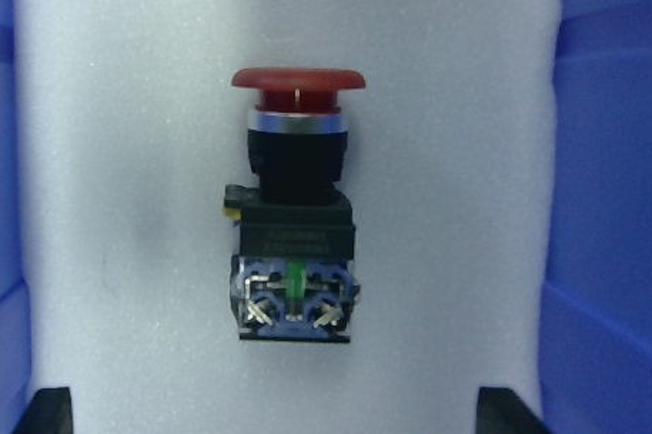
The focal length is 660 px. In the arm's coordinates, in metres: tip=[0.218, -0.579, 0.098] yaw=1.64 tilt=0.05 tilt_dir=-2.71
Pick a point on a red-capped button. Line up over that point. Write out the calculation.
Red-capped button: pixel (298, 210)
Going straight down, the gripper lands at: (271, 325)
Offset right in the image ≈ 0.008 m
Offset up in the image ≈ 0.042 m
Image right, in the arm's axes = (cos(yaw), sin(yaw)) = (cos(1.64), sin(1.64)) = (-0.069, 0.998)
Image up, in the arm's axes = (-sin(yaw), cos(yaw)) = (-0.998, -0.069)
Move = offset right · image right + offset up · image up = 0.008 · (-0.069, 0.998) + 0.042 · (-0.998, -0.069) = (-0.042, 0.005) m
New position = tip + move = (0.218, -0.579) + (-0.042, 0.005) = (0.176, -0.574) m
Length of the move = √((-0.042)² + 0.005²) = 0.042 m
Lined up before moving (within 0.02 m)? 0.042 ≥ 0.02, so no
